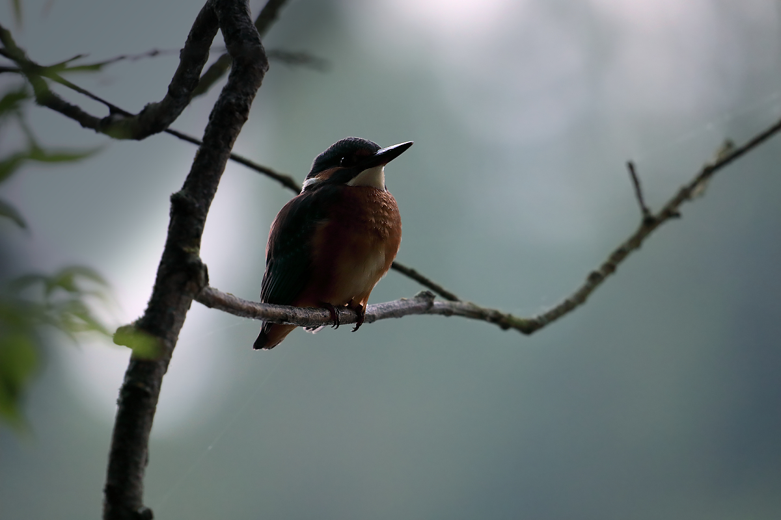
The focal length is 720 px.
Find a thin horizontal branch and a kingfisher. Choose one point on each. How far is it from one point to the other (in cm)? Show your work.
Thin horizontal branch: pixel (352, 317), depth ≈ 32.4 cm
Kingfisher: pixel (332, 235), depth ≈ 34.3 cm
Offset across the image ≈ 3.9 cm
Depth offset = 34.3 - 32.4 = 1.9 cm
Distance = √(offset across the image² + depth offset²) = √(3.9² + 1.9²) = 4.3 cm
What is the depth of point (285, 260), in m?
0.344
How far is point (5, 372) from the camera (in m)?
0.141
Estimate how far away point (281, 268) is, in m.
0.345
